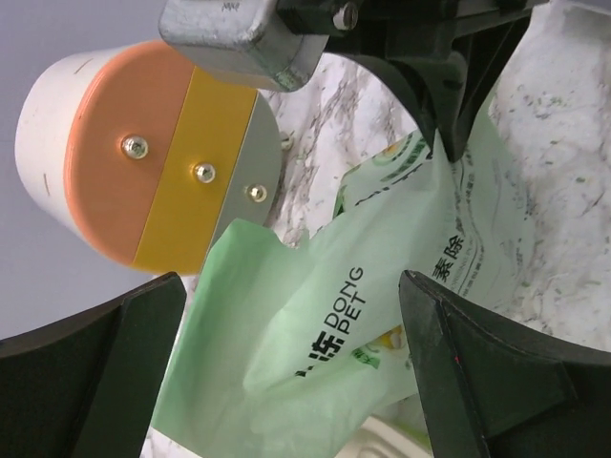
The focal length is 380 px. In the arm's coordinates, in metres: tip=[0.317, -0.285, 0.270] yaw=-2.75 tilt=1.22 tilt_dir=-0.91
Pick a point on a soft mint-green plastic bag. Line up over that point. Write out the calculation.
Soft mint-green plastic bag: at (291, 350)
Going straight down, the gripper lands at: (347, 290)
Gap right in the image: about -0.024 m
Gap up in the image: about -0.028 m
Image right, in the arm's axes = (cos(yaw), sin(yaw)) = (cos(-2.75), sin(-2.75)) = (-0.924, -0.382)
Image up, in the arm's axes = (-sin(yaw), cos(yaw)) = (0.382, -0.924)
Move = gap right * image right + gap up * image up = -0.024 * (-0.924, -0.382) + (-0.028) * (0.382, -0.924) = (0.011, 0.035) m
Goal = tip + move = (0.317, -0.285) + (0.011, 0.035) = (0.328, -0.250) m
Length of the move = sqrt(0.011^2 + 0.035^2) = 0.037 m
Lined up before moving (within 0.02 m)? 0.037 >= 0.02, so no
